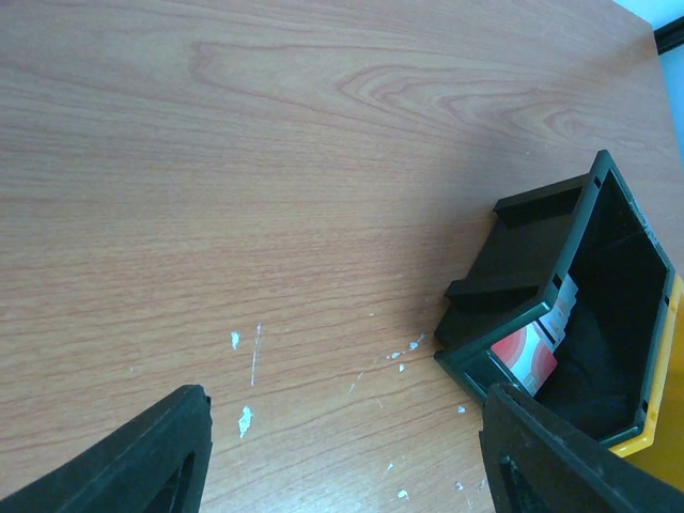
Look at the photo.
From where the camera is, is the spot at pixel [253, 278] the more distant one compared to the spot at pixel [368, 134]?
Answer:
no
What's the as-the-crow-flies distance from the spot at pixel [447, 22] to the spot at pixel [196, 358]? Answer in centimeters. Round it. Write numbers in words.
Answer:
thirty-two centimetres
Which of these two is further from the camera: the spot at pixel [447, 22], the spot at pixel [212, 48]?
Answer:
the spot at pixel [447, 22]
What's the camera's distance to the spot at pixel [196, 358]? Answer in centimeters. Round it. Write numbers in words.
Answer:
nineteen centimetres
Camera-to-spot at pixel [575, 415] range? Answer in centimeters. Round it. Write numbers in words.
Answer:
twenty-seven centimetres
